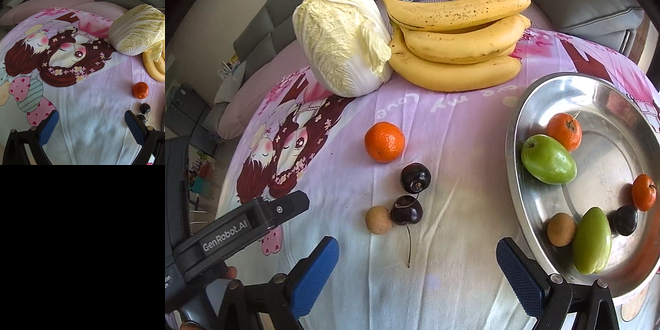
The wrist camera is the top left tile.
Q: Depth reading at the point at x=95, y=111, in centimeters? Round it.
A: The depth is 14 cm.
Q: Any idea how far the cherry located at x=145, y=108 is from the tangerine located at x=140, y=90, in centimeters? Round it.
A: Around 5 cm, point to point.
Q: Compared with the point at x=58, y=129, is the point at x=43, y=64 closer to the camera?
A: No.
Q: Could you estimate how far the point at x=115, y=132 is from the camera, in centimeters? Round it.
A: 13 cm.
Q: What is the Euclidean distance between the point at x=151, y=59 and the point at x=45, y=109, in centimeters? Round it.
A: About 25 cm apart.
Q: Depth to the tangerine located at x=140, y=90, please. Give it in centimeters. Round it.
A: Its depth is about 14 cm.
